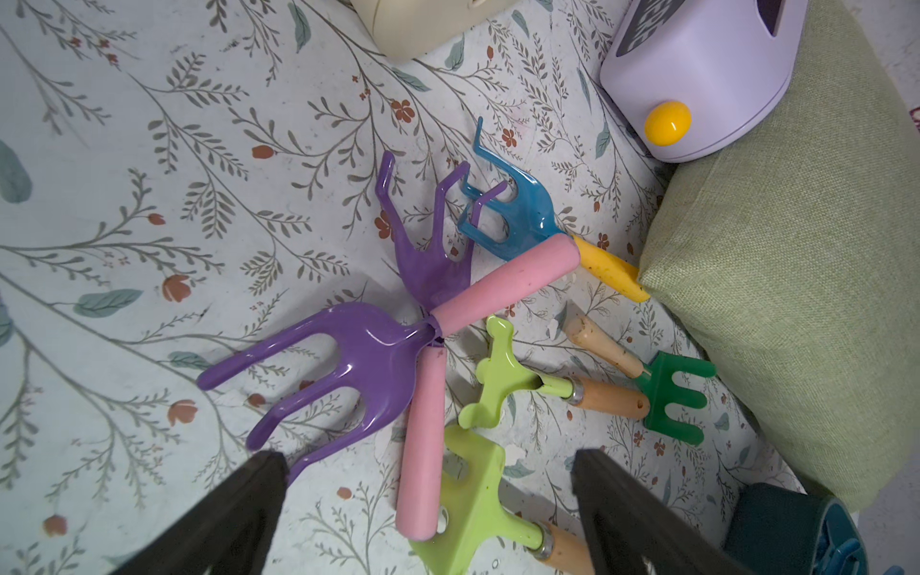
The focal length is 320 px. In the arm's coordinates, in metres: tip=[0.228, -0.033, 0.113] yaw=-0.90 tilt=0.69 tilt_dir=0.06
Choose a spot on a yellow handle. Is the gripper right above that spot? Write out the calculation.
Yellow handle: pixel (608, 268)
Spot straight below the gripper: (366, 397)
Gap right in the image: about 0.198 m
Gap up in the image: about 0.076 m
Image right, in the arm's axes = (cos(yaw), sin(yaw)) = (cos(-0.90), sin(-0.90)) = (0.622, -0.783)
Image up, in the arm's axes = (-sin(yaw), cos(yaw)) = (0.783, 0.622)
Move = gap right * image right + gap up * image up = 0.198 * (0.622, -0.783) + 0.076 * (0.783, 0.622) = (0.183, -0.108) m
Goal = tip + move = (0.228, -0.033) + (0.183, -0.108) = (0.411, -0.141) m
Distance to move = sqrt(0.183^2 + (-0.108)^2) = 0.212 m
Lined up (within 0.02 m)? 0.212 >= 0.02, so no
